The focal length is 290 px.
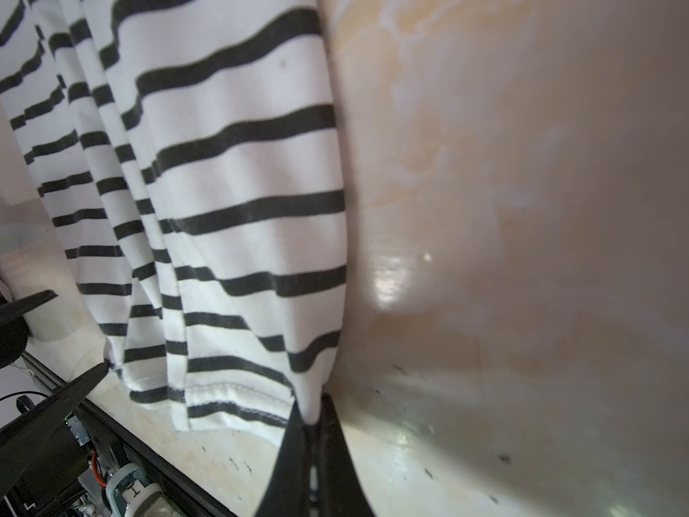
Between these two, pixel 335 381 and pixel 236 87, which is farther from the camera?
pixel 335 381

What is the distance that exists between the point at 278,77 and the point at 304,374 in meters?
0.072

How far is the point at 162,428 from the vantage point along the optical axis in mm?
210

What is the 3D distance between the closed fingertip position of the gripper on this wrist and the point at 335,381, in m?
0.013

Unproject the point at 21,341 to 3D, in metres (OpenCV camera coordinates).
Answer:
(-0.446, 0.109, 0.357)

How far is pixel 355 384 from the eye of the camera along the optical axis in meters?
0.100

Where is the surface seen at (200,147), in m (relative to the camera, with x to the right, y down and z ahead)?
(-0.038, -0.027, 0.072)

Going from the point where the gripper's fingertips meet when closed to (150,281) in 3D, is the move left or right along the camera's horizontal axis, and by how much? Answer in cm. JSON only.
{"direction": "left", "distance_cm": 7.4}

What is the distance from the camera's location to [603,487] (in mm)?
74

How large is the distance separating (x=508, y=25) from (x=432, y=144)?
0.070 feet

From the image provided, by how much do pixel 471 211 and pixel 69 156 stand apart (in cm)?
17.1

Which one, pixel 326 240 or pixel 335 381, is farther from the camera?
pixel 335 381

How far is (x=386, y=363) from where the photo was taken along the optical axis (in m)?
0.091

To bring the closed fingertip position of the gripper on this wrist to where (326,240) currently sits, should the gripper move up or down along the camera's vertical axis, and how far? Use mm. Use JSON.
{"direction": "up", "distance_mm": 51}

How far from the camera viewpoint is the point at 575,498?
7.8cm

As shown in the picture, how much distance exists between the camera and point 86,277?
13.5 centimetres

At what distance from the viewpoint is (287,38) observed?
6.1cm

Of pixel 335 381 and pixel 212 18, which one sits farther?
pixel 335 381

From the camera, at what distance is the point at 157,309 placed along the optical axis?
0.403ft

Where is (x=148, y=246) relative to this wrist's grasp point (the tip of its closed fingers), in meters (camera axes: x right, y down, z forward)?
(-0.072, -0.051, 0.019)

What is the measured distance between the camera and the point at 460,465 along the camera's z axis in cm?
9.1

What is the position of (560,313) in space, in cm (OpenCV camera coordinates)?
(4.4, 1.0, 6.5)

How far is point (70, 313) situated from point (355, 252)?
0.302 m

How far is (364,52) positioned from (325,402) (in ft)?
0.289

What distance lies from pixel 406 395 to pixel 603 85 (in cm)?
8.0
